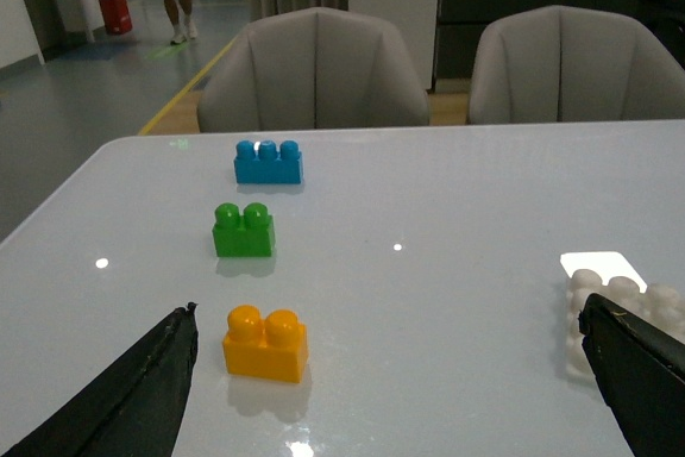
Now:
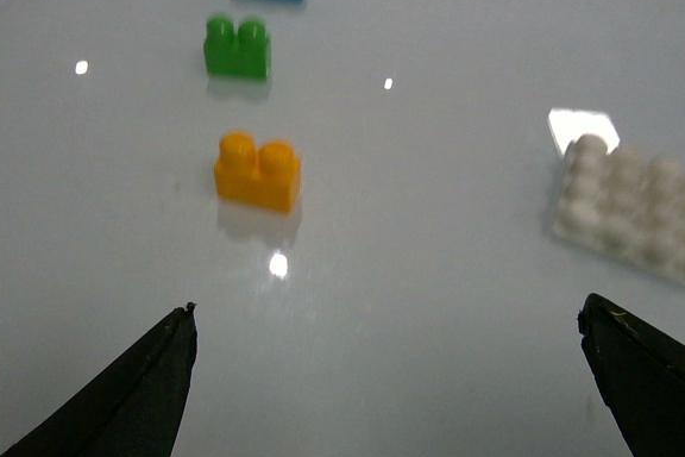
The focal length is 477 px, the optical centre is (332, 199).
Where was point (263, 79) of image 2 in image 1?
[268, 254]
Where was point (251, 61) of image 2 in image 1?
[256, 239]
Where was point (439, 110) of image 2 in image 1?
[435, 265]
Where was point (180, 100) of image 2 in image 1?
[191, 281]
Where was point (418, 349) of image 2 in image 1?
out of view
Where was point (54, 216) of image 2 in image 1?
hidden
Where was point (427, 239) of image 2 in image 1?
[441, 394]
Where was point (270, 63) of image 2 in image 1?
[274, 240]
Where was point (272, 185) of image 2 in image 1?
[280, 352]
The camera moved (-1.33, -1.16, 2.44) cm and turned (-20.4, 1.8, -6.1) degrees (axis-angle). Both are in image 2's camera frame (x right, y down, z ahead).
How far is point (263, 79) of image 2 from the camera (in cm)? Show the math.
Match in image 1: (268, 254)
Lens distortion: small
Corrected for the turn = (268, 254) rotated by (20.4, -1.8, 6.1) degrees = (254, 73)
Shift in x = 254 − 263 = -9 px, too small to triangulate
Estimated depth ≈ 50.8 cm
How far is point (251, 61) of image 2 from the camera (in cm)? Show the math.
Match in image 1: (256, 239)
Lens distortion: small
Corrected for the turn = (256, 239) rotated by (20.4, -1.8, 6.1) degrees = (243, 56)
Shift in x = 243 − 251 = -8 px, too small to triangulate
Estimated depth ≈ 49.0 cm
